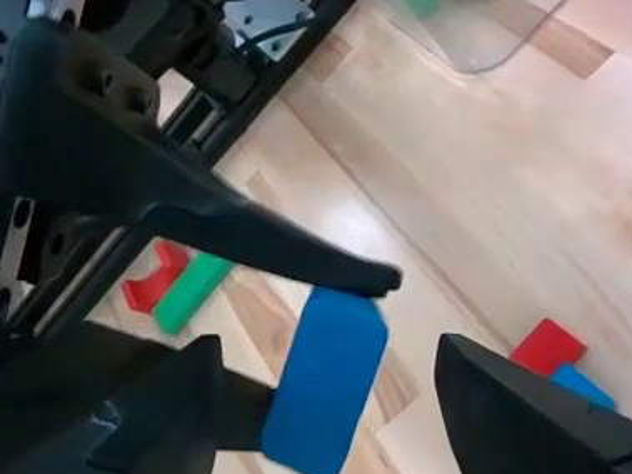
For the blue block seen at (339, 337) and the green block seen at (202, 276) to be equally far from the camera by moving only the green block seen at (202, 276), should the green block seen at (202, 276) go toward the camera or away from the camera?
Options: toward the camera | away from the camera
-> toward the camera
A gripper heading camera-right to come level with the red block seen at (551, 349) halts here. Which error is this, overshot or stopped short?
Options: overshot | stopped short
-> stopped short
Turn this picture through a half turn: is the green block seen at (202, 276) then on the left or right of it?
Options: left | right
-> right
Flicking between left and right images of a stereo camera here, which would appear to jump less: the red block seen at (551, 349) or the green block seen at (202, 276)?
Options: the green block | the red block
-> the green block
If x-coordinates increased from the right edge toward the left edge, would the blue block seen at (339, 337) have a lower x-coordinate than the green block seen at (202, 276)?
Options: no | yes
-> yes
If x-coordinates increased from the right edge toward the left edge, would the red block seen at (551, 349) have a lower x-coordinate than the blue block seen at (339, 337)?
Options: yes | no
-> yes
